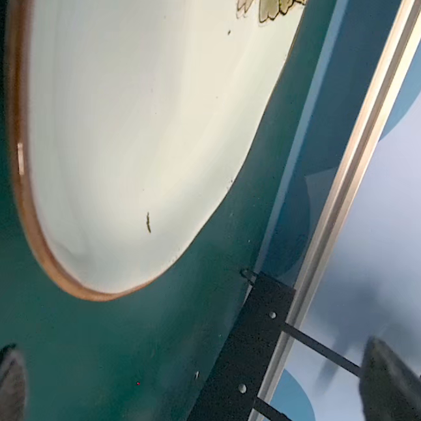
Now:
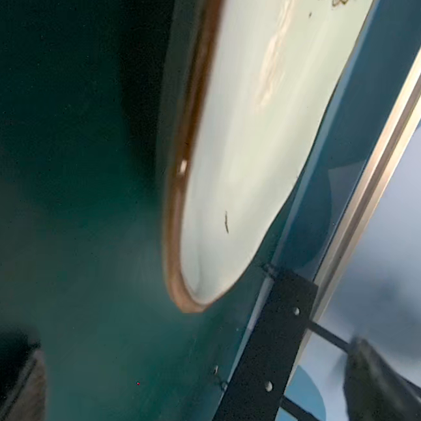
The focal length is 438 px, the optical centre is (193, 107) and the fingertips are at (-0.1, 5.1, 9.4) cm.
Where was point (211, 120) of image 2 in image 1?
[53, 126]
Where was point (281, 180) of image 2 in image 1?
[216, 182]
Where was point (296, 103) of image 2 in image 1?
[226, 111]
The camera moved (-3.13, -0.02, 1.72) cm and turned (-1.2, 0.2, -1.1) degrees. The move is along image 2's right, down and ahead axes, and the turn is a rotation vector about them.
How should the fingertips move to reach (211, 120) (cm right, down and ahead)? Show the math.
Same point in image 1: (53, 126)
Lens distortion: small
With the camera's turn undone = (53, 126) rotated by (1.2, -0.2, 1.1) degrees = (51, 114)
Disparity in x = 51 − 211 = -160 px
Pixels from centre = 51 − 193 = -142 px
Depth = (focal length × move right − pixels from centre × move ahead) ÷ disparity = (438 × (-3.13) − (-142) × 1.72) ÷ (-160) = (-1370.94 − (-244.24)) ÷ (-160) = -1126.7 ÷ (-160) = 7.0 cm
Right of the camera = (x − centre x) × depth ÷ focal length = (211 − 193) × 7.0 ÷ 438 = 0.3 cm
Down from the camera = (y − centre y) × depth ÷ focal length = (120 − 107) × 7.0 ÷ 438 = 0.2 cm
From the fingertips = (right, down, depth) − fingertips = (0.3, 0.2, 7.0) − (-0.1, 5.1, 9.4) = (0.4, -4.9, -2.4) cm
Between the fingers? no
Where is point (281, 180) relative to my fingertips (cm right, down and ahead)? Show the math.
Same point in image 1: (216, 182)
Lens distortion: small
With the camera's turn undone = (216, 182) rotated by (1.2, -0.2, 1.1) degrees = (213, 173)
Disparity in x = 213 − 281 = -68 px
Pixels from centre = 213 − 193 = 20 px
Depth = (focal length × move right − pixels from centre × move ahead) ÷ disparity = (438 × (-3.13) − 20 × 1.72) ÷ (-68) = (-1370.94 − 34.4) ÷ (-68) = -1405.34 ÷ (-68) = 20.7 cm
Right of the camera ≈ 4.2 cm
Down from the camera ≈ 3.2 cm
From the fingertips = (right, down, depth) − fingertips = (4.2, 3.2, 20.7) − (-0.1, 5.1, 9.4) = (4.3, -1.9, 11.3) cm
Between the fingers? no
